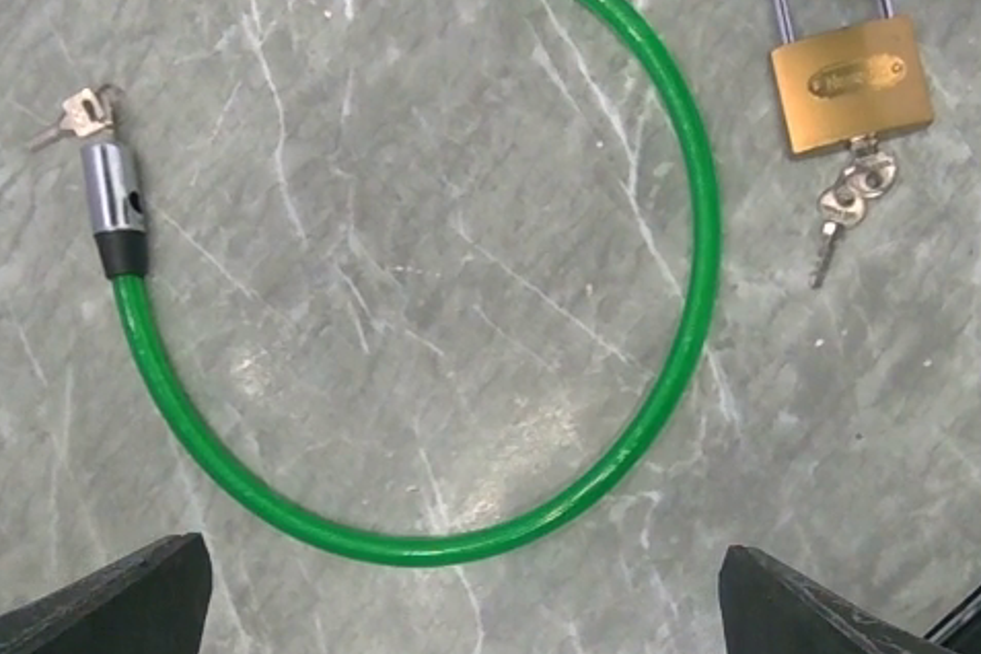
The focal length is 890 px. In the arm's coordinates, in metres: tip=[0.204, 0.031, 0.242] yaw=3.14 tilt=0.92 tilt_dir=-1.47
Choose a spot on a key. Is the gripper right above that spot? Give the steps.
Key: at (844, 206)
Going straight down, the gripper lands at: (561, 518)
Offset right in the image: about 0.118 m
Offset up in the image: about 0.132 m
Image right, in the arm's axes = (cos(yaw), sin(yaw)) = (cos(3.14), sin(3.14)) = (-1.000, 0.002)
Image up, in the arm's axes = (-sin(yaw), cos(yaw)) = (-0.002, -1.000)
Move = offset right * image right + offset up * image up = 0.118 * (-1.000, 0.002) + 0.132 * (-0.002, -1.000) = (-0.118, -0.132) m
Goal = tip + move = (0.204, 0.031) + (-0.118, -0.132) = (0.086, -0.101) m
Distance to move = sqrt((-0.118)^2 + (-0.132)^2) = 0.177 m
Lined up (within 0.02 m)? 0.177 >= 0.02, so no
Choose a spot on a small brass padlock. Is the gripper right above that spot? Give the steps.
Small brass padlock: at (850, 73)
Going straight down, the gripper lands at: (561, 518)
Offset right in the image: about 0.118 m
Offset up in the image: about 0.183 m
Image right, in the arm's axes = (cos(yaw), sin(yaw)) = (cos(3.14), sin(3.14)) = (-1.000, 0.002)
Image up, in the arm's axes = (-sin(yaw), cos(yaw)) = (-0.002, -1.000)
Move = offset right * image right + offset up * image up = 0.118 * (-1.000, 0.002) + 0.183 * (-0.002, -1.000) = (-0.118, -0.183) m
Goal = tip + move = (0.204, 0.031) + (-0.118, -0.183) = (0.086, -0.152) m
Distance to move = sqrt((-0.118)^2 + (-0.183)^2) = 0.218 m
Lined up (within 0.02 m)? 0.218 >= 0.02, so no
